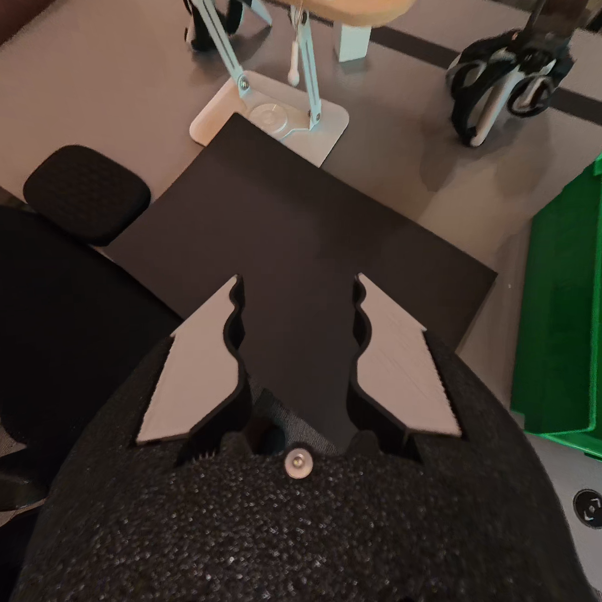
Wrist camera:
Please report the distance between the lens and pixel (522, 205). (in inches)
Around 14.0 in.
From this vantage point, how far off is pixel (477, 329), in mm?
Around 314 mm.
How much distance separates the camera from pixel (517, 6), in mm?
Around 1548 mm.
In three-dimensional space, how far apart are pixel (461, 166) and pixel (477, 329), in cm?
Around 24.5 cm.
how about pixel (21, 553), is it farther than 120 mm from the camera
Yes.
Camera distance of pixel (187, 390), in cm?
Around 7.0 cm.
